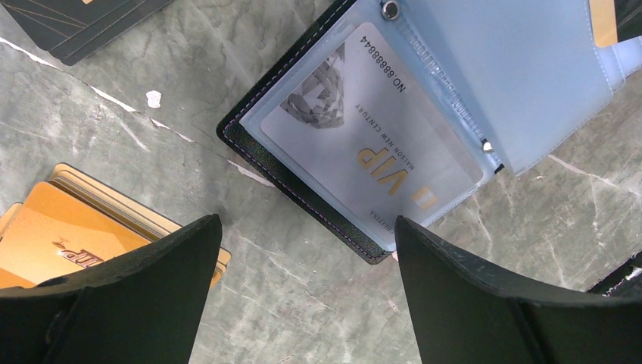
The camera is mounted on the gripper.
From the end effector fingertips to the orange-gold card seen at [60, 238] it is 0.111 metres.
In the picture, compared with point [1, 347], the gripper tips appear higher.
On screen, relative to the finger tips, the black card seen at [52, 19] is higher.
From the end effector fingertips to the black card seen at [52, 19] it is 0.117 metres.
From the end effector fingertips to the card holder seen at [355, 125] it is 0.050 metres.
